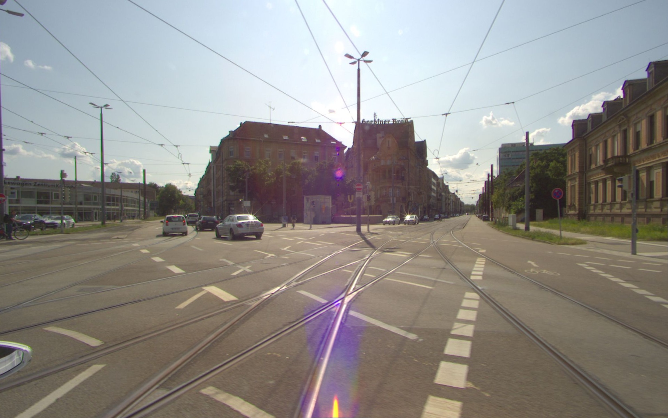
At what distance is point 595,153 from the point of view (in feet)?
134

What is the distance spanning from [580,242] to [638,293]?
13.5 m

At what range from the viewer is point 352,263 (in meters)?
10.5

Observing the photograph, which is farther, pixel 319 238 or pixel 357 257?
pixel 319 238

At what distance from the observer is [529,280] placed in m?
7.82

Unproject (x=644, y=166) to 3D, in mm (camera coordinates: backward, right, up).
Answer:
(-29172, 26522, 3988)

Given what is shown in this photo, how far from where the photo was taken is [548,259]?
1170 cm

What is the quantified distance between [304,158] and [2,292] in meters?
69.4

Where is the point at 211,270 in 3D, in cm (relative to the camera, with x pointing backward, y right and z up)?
(-914, -329, -141)

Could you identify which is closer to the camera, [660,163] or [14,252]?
[14,252]

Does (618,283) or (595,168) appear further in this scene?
(595,168)

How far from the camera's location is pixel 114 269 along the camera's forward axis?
9.22m

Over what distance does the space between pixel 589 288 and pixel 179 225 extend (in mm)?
24053

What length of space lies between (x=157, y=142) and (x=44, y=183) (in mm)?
58624

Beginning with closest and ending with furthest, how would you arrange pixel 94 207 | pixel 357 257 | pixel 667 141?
pixel 357 257
pixel 667 141
pixel 94 207

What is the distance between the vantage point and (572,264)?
10605mm

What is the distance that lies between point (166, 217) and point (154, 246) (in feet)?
30.7

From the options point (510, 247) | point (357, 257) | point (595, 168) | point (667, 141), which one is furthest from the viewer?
point (595, 168)

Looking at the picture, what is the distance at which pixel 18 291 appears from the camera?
258 inches

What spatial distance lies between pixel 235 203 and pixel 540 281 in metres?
62.8

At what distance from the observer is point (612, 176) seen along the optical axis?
35.9 m

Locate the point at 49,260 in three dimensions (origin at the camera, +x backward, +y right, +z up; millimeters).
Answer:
(-10880, -9057, -1366)

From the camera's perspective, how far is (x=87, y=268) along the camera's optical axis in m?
9.40
